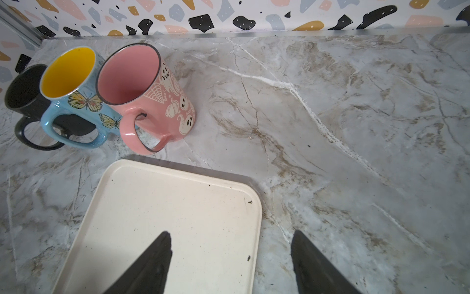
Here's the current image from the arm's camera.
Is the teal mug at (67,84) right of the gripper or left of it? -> left
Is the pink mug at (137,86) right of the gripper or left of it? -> left
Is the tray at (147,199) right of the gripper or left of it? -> left
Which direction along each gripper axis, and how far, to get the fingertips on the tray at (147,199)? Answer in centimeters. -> left: 13.0 centimeters, then down: 10.3 centimeters, then forward: 13.9 centimeters
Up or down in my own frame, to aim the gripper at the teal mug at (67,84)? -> up
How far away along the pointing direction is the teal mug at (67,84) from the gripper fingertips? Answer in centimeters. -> 20.6 centimeters
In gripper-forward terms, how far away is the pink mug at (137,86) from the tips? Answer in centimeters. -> 19.9 centimeters
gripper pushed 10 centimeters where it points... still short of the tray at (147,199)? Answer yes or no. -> yes
